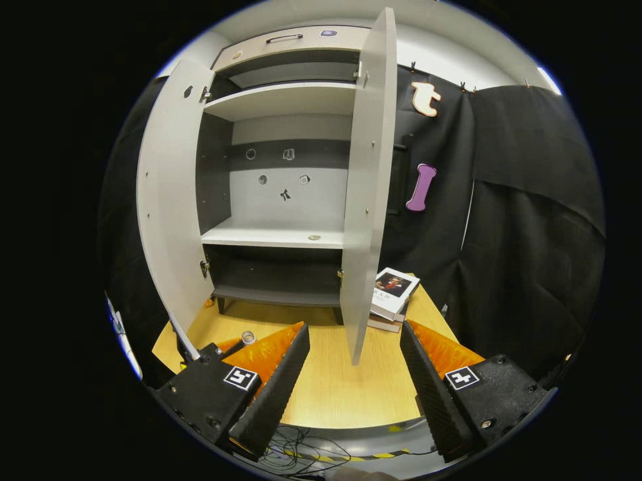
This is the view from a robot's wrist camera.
Find the distance between the spot at (x=449, y=252) and the camera. [mm] Answer in JSON.
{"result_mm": 1080}
For this image, is the camera closer to the spot at (x=304, y=157) or not, when compared with the spot at (x=317, y=368)? Answer in JSON.
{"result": false}
What's the camera's distance to the spot at (x=267, y=278) in mm? Answer in JSON.
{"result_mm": 719}
